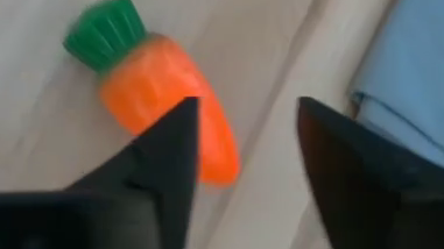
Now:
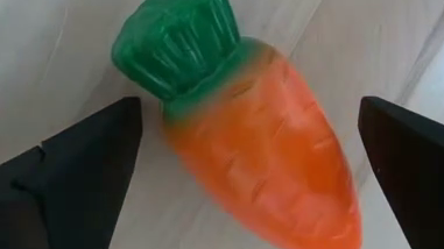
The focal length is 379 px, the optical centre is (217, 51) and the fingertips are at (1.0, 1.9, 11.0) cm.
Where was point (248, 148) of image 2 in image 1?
[143, 91]
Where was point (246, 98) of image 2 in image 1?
[141, 61]
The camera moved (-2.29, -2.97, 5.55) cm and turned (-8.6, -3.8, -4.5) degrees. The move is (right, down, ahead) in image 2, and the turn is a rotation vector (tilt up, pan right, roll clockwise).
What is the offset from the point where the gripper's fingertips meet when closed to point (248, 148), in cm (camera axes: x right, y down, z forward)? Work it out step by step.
Match in image 1: (143, 91)
Lens distortion: small
Corrected for the turn = (143, 91) rotated by (8.6, 3.8, 4.5) degrees = (168, 29)
Parallax in y = 29 − 148 = -119 px
Pixels from centre = 29 − 51 = -22 px
Depth = (focal length × move down − pixels from centre × move ahead) ÷ parallax = (379 × (-2.97) − (-22) × 5.55) ÷ (-119) = (-1125.63 − (-122.1)) ÷ (-119) = -1003.53 ÷ (-119) = 8.4 cm
Right of the camera = (x − centre x) × depth ÷ focal length = (248 − 217) × 8.4 ÷ 379 = 0.7 cm
Down from the camera = (y − centre y) × depth ÷ focal length = (148 − 51) × 8.4 ÷ 379 = 2.1 cm
From the fingertips = (right, down, depth) − fingertips = (0.7, 2.1, 8.4) − (1.0, 1.9, 11.0) = (-0.3, 0.2, -2.6) cm
Is that point where the fingertips would close? yes
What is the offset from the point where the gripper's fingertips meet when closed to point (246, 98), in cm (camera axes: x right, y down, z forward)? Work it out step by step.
Match in image 1: (141, 61)
Lens distortion: small
Corrected for the turn = (141, 61) rotated by (8.6, 3.8, 4.5) degrees = (168, -1)
Parallax in y = -1 − 98 = -99 px
Pixels from centre = -1 − 51 = -52 px
Depth = (focal length × move down − pixels from centre × move ahead) ÷ parallax = (379 × (-2.97) − (-52) × 5.55) ÷ (-99) = (-1125.63 − (-288.6)) ÷ (-99) = -837.03 ÷ (-99) = 8.5 cm
Right of the camera = (x − centre x) × depth ÷ focal length = (246 − 217) × 8.5 ÷ 379 = 0.7 cm
Down from the camera = (y − centre y) × depth ÷ focal length = (98 − 51) × 8.5 ÷ 379 = 1.1 cm
From the fingertips = (right, down, depth) − fingertips = (0.7, 1.1, 8.5) − (1.0, 1.9, 11.0) = (-0.3, -0.8, -2.5) cm
Is that point where the fingertips would close? maybe
